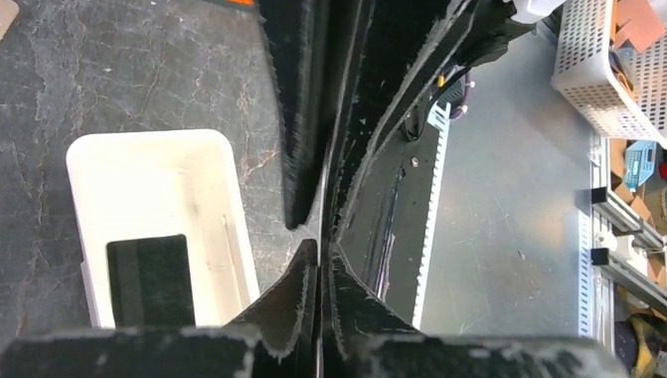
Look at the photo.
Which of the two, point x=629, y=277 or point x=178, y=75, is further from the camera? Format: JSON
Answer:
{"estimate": "point x=629, y=277"}
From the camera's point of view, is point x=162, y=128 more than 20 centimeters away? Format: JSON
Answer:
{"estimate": true}
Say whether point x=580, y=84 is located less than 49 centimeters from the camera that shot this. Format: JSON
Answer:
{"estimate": false}
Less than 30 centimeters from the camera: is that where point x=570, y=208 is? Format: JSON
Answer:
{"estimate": false}
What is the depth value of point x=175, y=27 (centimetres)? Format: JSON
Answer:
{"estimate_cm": 35.1}
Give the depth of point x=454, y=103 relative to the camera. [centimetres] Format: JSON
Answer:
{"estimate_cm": 56.1}
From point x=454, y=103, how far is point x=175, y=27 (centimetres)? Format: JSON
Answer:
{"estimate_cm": 35.7}
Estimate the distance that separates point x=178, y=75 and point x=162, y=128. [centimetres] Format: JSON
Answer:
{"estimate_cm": 4.9}
